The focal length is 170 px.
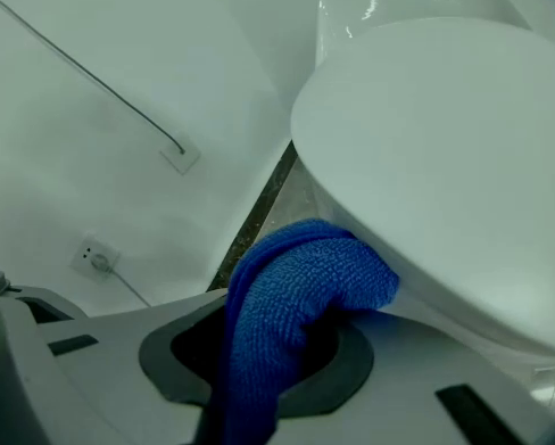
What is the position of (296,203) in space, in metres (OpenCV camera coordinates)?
(0.077, -0.078, 0.693)

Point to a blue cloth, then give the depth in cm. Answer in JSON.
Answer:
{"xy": [293, 295], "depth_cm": 6.5}

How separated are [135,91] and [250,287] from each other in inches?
21.31

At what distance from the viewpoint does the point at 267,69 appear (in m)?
0.62

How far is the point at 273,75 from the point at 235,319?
0.92 metres

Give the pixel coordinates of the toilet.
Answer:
(464, 147)

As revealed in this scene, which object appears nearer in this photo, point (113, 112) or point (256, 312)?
point (256, 312)

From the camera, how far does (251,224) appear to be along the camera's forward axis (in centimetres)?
65.0

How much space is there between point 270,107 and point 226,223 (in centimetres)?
56.5

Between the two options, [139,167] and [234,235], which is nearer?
[139,167]

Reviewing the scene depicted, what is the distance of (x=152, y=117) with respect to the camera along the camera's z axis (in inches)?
13.16

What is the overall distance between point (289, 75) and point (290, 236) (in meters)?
0.85

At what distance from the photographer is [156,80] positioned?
310mm

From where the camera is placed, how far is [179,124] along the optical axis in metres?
0.40

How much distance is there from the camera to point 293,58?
1.777 ft

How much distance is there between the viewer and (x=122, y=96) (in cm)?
25.7

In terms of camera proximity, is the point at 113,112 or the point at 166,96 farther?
the point at 166,96

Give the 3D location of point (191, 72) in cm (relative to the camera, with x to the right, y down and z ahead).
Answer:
(-26.3, -47.0, 38.2)

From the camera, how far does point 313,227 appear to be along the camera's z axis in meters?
0.08
